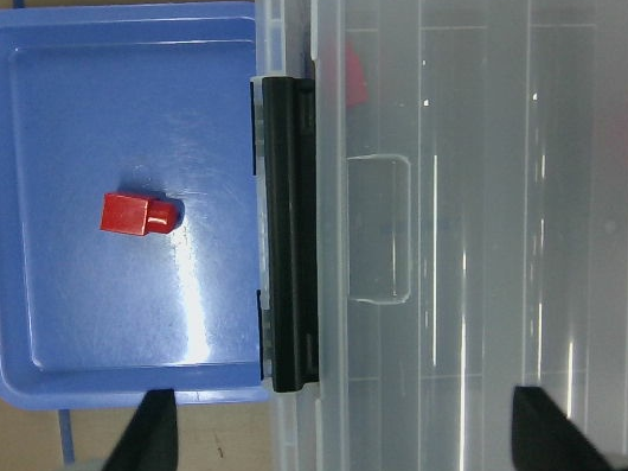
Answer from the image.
1. right shift needed to reach the lid at <93, 101>? (yes/no)
no
2. Along the approach direction, how far must the gripper still advance to reach the lid at <93, 101>? Round it. Write numbers in words.
thirty-two centimetres
3. What is the up/down distance the TCP must travel in the tool frame to align with the lid at <93, 101>? Round it. Write numbers in words.
up: eleven centimetres
